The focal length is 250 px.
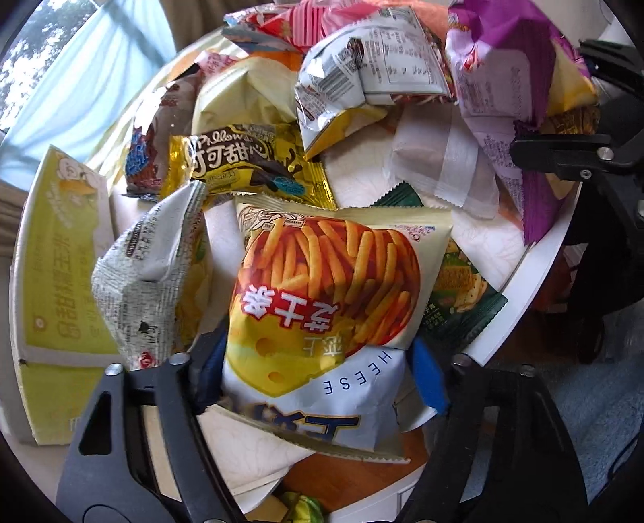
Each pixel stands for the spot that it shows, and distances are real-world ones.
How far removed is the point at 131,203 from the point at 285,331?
0.966 ft

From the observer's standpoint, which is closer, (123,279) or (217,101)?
(123,279)

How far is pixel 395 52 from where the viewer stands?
10.4 centimetres

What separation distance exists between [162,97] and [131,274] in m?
0.183

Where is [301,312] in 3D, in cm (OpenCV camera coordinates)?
(-0.7, 2.1, 7.9)

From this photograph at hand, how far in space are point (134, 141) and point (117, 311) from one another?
0.575 ft

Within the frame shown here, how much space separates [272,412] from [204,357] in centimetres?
3.1

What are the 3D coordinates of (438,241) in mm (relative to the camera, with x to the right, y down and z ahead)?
(45, -2, 89)

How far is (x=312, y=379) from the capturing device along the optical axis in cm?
7.8

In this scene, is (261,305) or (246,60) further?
(246,60)

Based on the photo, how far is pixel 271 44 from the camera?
0.187 metres

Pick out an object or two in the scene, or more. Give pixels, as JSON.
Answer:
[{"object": "white table", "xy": [535, 266]}, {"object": "yellow-green cardboard box", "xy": [60, 258]}]

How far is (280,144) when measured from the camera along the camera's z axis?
0.159 metres

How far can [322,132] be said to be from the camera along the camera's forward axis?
147 mm

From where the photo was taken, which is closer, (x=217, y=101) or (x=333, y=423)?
(x=333, y=423)

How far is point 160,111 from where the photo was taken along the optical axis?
167 millimetres

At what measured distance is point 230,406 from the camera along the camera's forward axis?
0.074 m

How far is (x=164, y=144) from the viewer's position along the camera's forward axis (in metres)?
0.177
